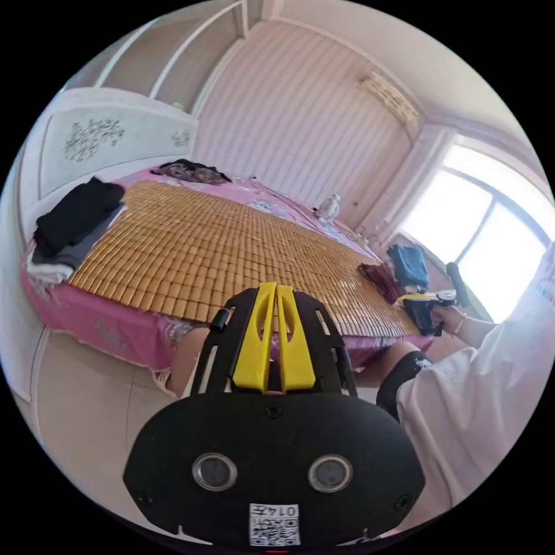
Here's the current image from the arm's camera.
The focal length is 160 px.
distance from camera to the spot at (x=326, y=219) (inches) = 73.4
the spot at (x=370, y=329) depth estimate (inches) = 25.2
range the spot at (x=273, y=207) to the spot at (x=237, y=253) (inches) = 39.6
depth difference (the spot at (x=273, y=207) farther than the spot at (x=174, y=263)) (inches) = 38.8
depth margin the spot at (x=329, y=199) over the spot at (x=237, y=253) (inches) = 45.0
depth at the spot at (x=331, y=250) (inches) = 46.6
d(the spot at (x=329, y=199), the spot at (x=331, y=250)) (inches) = 38.9
